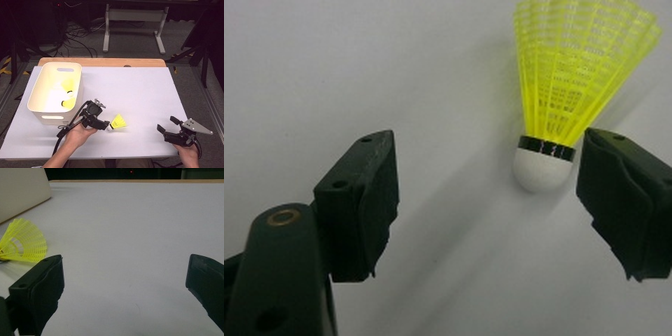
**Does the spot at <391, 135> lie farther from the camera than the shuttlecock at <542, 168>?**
no

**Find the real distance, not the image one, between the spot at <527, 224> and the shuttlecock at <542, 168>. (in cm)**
3.5 centimetres

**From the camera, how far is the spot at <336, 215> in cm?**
7.5 centimetres

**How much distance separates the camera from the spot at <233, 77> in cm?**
16.7 centimetres

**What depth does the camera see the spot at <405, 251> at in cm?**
15.5 centimetres

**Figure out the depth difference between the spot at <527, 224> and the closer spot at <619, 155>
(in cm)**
7.5 centimetres

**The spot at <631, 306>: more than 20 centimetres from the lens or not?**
no

